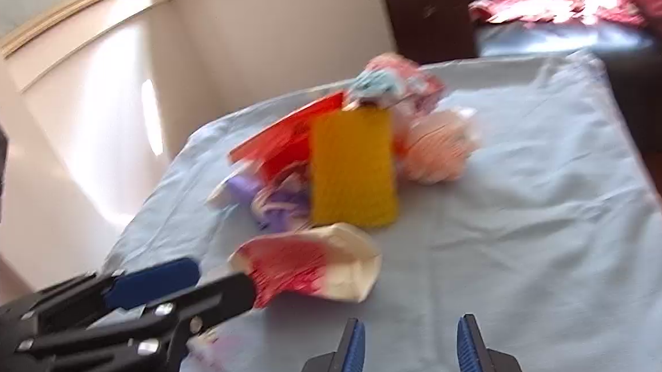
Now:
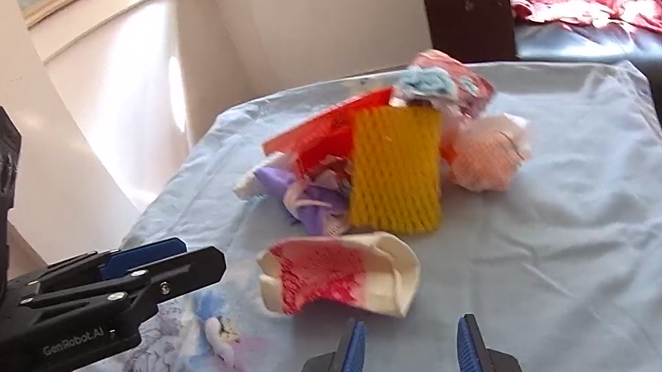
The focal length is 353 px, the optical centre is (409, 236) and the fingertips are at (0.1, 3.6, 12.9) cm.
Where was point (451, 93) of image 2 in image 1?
[397, 92]
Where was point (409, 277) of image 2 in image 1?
[369, 266]
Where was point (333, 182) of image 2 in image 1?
[296, 185]
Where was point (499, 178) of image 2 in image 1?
[451, 169]
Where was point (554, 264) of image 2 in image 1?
[507, 244]
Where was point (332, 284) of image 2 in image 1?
[296, 278]
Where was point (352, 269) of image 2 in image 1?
[314, 263]
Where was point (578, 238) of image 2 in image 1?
[530, 219]
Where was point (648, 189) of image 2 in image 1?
[600, 166]
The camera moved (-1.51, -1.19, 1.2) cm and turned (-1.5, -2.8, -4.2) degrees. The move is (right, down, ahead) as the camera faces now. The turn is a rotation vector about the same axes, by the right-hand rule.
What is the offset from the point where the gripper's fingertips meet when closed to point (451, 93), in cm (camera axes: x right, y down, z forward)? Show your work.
Match in image 1: (397, 92)
Lens distortion: too large to triangulate
Depth by eye ~ 19.6 cm
Right of the camera ~ 2.5 cm
Down from the camera ~ -8.5 cm
From the fingertips = (right, down, depth) - fingertips = (2.5, -8.5, 19.6) - (0.1, 3.6, 12.9) = (2.4, -12.1, 6.7) cm
Is that point where the fingertips would close? no
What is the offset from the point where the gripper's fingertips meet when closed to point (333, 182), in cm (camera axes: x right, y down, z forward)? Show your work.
Match in image 1: (296, 185)
Lens distortion: too large to triangulate
Depth by eye ~ 24.0 cm
Right of the camera ~ -5.3 cm
Down from the camera ~ -3.8 cm
From the fingertips = (right, down, depth) - fingertips = (-5.3, -3.8, 24.0) - (0.1, 3.6, 12.9) = (-5.4, -7.4, 11.1) cm
Is that point where the fingertips would close? no
